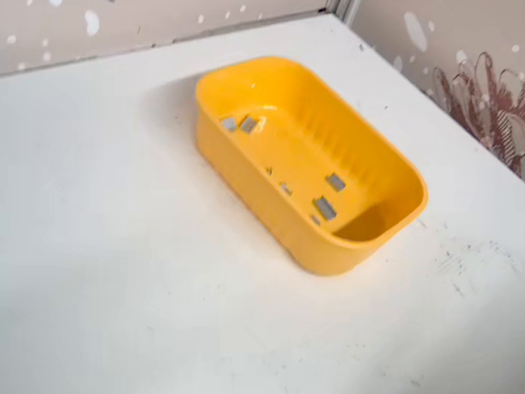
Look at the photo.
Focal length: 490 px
the yellow tray maximum length: 24.6 centimeters
